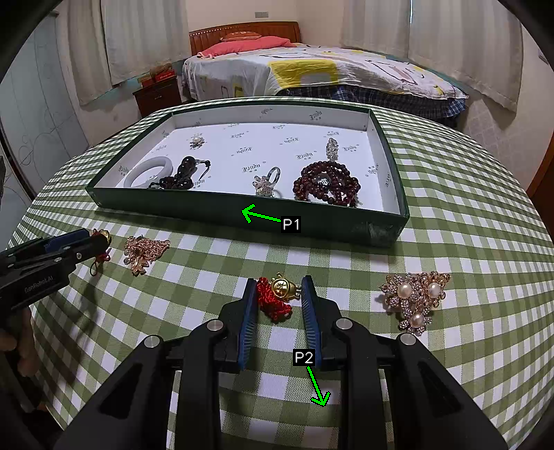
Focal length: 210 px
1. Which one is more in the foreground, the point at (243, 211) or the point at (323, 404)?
The nearer one is the point at (323, 404).
